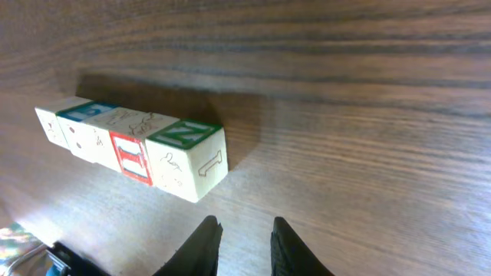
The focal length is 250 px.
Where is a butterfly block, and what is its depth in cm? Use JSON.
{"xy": [186, 149], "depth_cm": 11.4}
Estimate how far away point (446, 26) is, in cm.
7.3
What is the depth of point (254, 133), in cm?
12.6
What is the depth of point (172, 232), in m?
0.219
